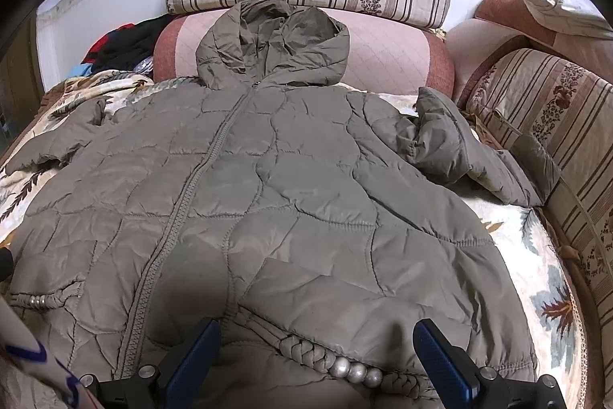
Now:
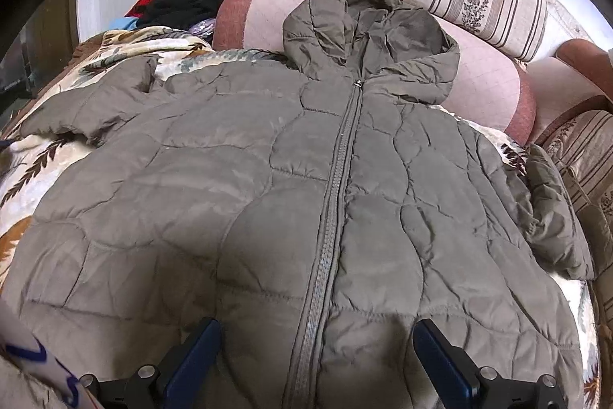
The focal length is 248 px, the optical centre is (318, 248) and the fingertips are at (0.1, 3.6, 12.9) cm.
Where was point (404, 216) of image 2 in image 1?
[259, 162]
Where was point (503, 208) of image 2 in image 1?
[381, 143]
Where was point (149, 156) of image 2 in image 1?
[97, 163]
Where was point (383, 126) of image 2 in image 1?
[264, 109]
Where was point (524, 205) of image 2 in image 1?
[403, 135]
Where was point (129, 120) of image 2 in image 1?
[86, 145]
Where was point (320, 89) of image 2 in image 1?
[217, 96]
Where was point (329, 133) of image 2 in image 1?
[214, 124]
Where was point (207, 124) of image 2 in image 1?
[133, 137]
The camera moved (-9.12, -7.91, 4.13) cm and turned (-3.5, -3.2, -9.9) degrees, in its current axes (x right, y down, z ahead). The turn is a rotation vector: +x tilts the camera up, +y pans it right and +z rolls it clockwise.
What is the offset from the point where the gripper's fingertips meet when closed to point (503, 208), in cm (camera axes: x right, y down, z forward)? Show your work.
Match in image 1: (381, 143)
Lens distortion: too large to triangulate
Estimated depth ≈ 21.4 cm
Right of the camera ≈ 20.5 cm
Down from the camera ≈ -4.5 cm
From the fingertips = (right, down, depth) − fingertips = (20.5, -4.5, 21.4) − (0.1, 3.6, 12.9) = (20.4, -8.1, 8.5) cm
If I closed now, would that point be between the fingertips? no
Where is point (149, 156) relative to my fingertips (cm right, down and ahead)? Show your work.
Match in image 1: (97, 163)
Lens distortion: too large to triangulate
Estimated depth ≈ 14.8 cm
Right of the camera ≈ -13.0 cm
Down from the camera ≈ -7.2 cm
From the fingertips = (right, down, depth) − fingertips = (-13.0, -7.2, 14.8) − (0.1, 3.6, 12.9) = (-13.1, -10.8, 1.9) cm
If I closed now, would that point be between the fingertips? no
